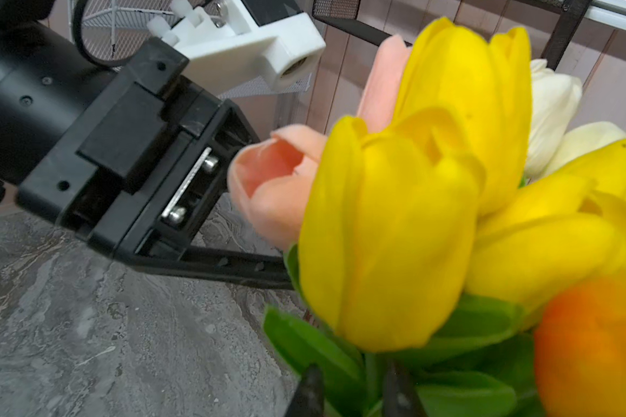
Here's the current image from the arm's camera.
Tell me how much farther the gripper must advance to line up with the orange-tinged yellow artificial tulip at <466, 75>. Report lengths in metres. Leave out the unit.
0.013
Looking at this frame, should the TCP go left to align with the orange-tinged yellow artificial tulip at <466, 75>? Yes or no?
No
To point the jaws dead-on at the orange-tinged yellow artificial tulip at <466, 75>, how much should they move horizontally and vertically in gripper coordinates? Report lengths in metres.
0.022 to the right / 0.072 up
